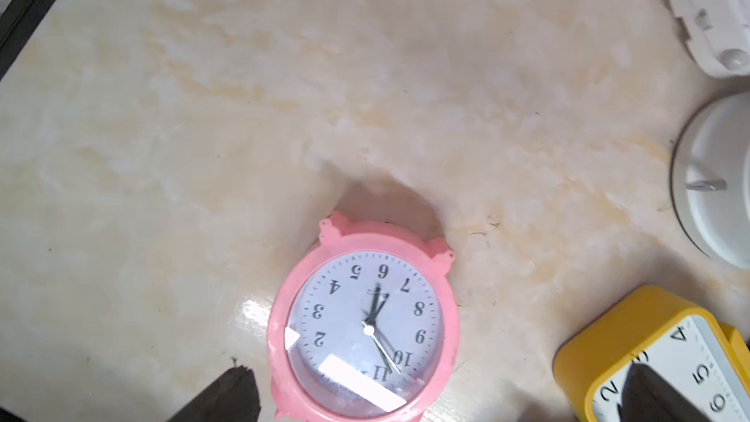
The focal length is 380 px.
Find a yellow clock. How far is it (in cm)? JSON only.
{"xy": [657, 330], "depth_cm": 22.3}
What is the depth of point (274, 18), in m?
0.237
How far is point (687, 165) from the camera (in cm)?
25.4
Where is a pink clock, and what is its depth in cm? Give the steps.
Location: (365, 311)
Edge pixels: (271, 312), (457, 353)
Size in pixels = sqrt((457 - 271)^2 + (353 - 312)^2) = 190 px
True size: about 10.3 cm
Distance = focal length * true size / size in pixels = 380 * 10.3 / 190 = 20.6 cm
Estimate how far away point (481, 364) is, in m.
0.253
